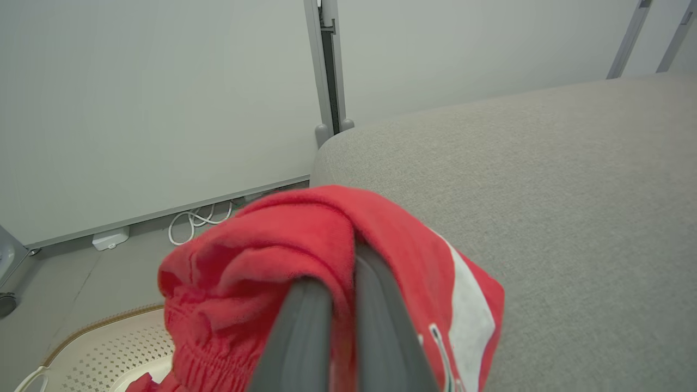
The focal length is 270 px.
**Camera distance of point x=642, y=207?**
255 mm

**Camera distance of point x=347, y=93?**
756 mm

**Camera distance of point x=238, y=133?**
733 mm

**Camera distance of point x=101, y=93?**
586 mm

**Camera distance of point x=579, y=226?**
248 mm

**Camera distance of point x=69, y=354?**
420 mm

